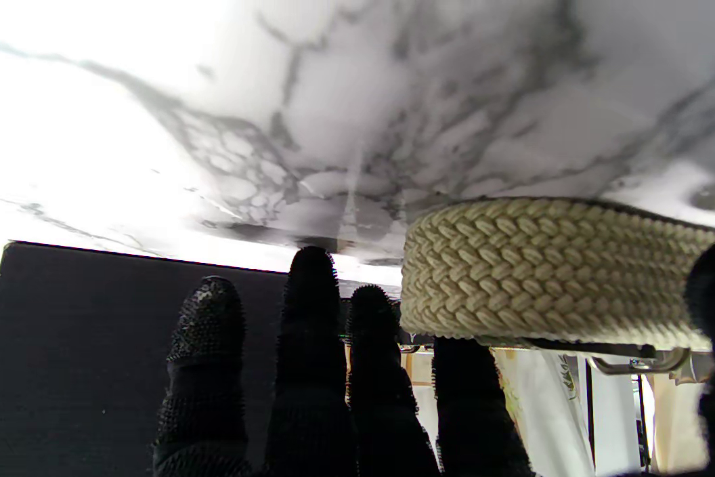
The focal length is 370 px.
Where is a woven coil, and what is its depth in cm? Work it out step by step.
Location: (555, 269)
Opposite edges: (558, 339), (565, 199)
Apparent span = √((565 - 558)² + (339 - 199)²) = 140 px
Physical span ≈ 3.0 cm
Distance from the camera = focal length × physical span / apparent span = 370 × 3.0 / 140 = 7.9 cm
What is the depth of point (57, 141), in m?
0.072
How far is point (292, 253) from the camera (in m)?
0.154
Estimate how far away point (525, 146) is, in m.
0.068
